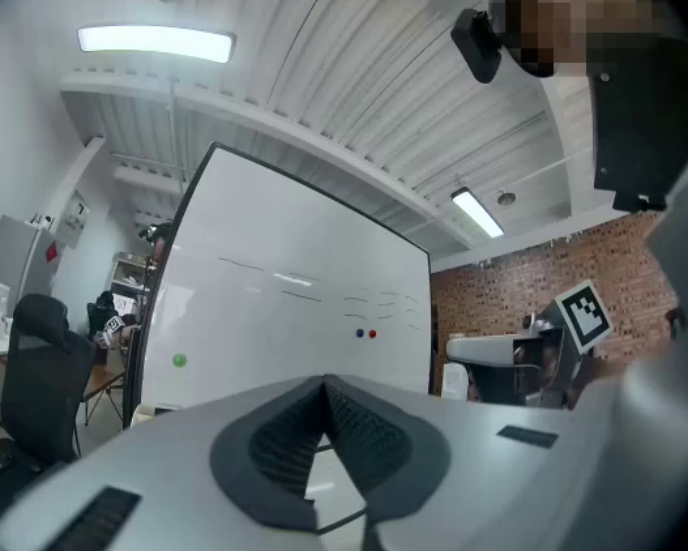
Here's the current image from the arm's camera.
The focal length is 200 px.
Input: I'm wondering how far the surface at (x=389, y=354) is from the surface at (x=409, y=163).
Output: approx. 2.109 m
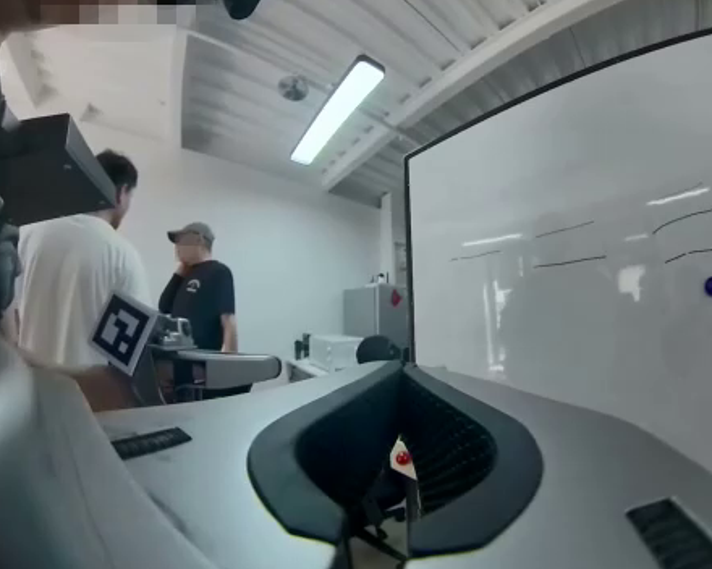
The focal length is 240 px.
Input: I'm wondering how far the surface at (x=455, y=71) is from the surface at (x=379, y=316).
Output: approx. 2.342 m
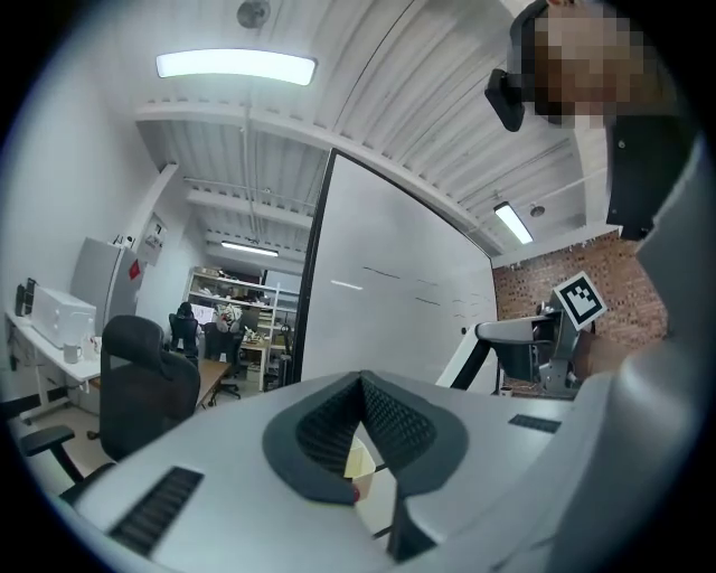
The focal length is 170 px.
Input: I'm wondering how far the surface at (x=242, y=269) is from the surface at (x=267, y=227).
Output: approx. 1.739 m
